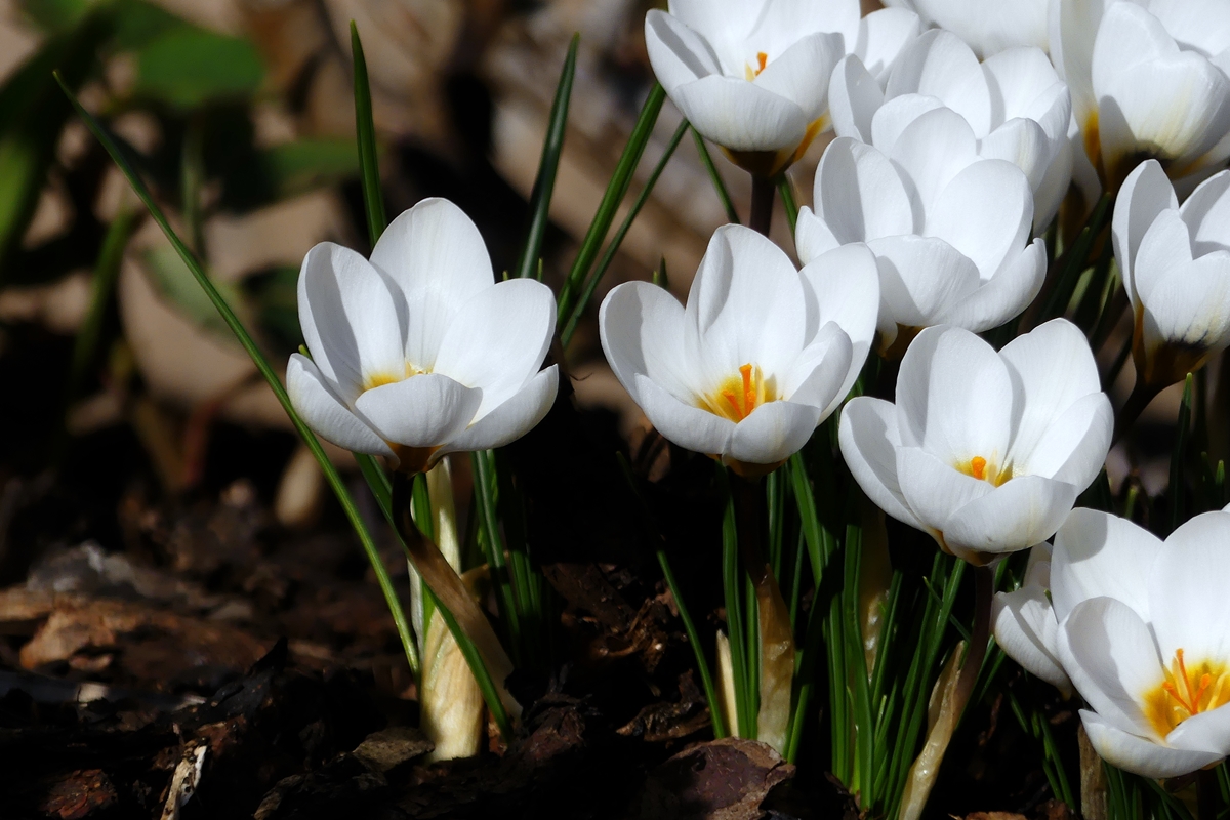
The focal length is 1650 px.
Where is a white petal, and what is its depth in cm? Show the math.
Position in the image: (433, 271)
Edges: (426, 369), (437, 199)
Size in the image = √((437 - 426)² + (369 - 199)²) = 170 px
Real size ≈ 2.4 cm
Distance from the camera = focal length × real size / size in the image = 1650 × 2.4 / 170 = 23.3 cm
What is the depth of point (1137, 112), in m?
0.234
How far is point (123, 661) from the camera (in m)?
0.308
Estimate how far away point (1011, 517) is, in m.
0.197
